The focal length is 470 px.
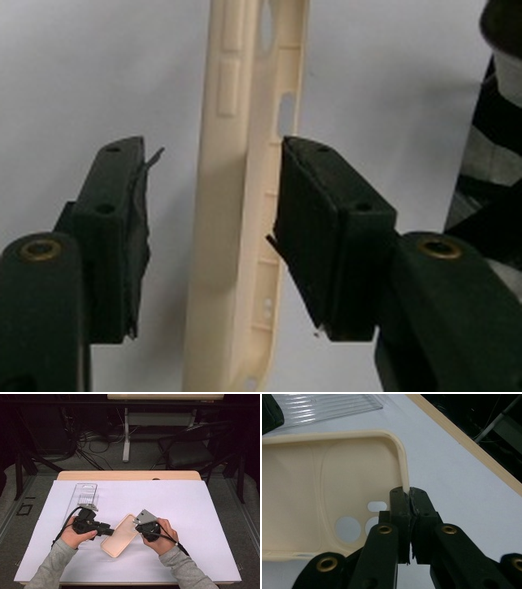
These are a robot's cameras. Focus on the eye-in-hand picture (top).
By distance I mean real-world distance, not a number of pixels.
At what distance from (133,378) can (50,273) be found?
12.4 centimetres

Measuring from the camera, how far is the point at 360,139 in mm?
295

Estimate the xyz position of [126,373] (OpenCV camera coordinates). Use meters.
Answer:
(-0.050, 0.067, 0.173)

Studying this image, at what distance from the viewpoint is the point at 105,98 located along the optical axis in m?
0.207

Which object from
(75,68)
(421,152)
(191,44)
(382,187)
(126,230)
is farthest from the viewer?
(421,152)

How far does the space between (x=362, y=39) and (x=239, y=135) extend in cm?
27.1

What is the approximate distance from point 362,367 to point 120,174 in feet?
0.603

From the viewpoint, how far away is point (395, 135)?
31.6cm

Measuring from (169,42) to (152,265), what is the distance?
0.391 feet

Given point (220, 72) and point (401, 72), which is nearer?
point (220, 72)

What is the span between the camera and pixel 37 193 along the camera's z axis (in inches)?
6.89

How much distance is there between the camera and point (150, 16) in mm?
238

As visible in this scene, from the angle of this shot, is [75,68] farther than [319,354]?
No

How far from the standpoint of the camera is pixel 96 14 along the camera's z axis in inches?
8.64

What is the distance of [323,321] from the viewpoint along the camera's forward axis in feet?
0.276

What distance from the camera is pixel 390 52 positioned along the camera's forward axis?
1.143ft

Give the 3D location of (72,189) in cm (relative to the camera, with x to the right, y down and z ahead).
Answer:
(-7.7, -0.3, 18.4)

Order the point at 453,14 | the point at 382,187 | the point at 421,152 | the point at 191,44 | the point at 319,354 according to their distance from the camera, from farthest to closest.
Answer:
the point at 453,14 → the point at 421,152 → the point at 382,187 → the point at 191,44 → the point at 319,354

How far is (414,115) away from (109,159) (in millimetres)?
278

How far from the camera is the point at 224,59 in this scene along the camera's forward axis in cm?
9.0

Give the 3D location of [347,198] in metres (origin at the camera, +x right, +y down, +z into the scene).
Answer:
(0.014, 0.000, 0.081)

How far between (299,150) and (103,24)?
166 millimetres

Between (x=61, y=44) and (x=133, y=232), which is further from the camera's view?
(x=61, y=44)
